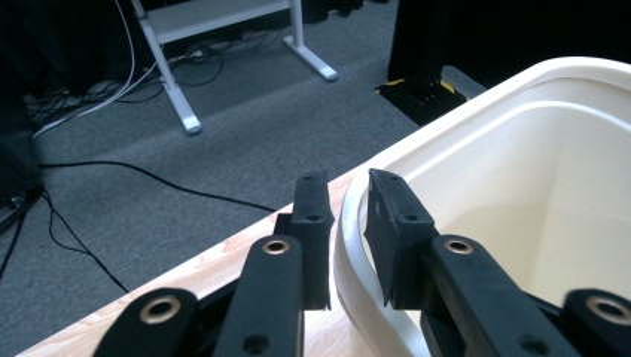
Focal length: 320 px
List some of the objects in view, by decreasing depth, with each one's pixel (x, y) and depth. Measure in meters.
black cable: [209, 52], 1.887 m
black cable: [229, 55], 1.866 m
black metal base plate: [442, 97], 1.559 m
white metal desk frame: [162, 26], 1.468 m

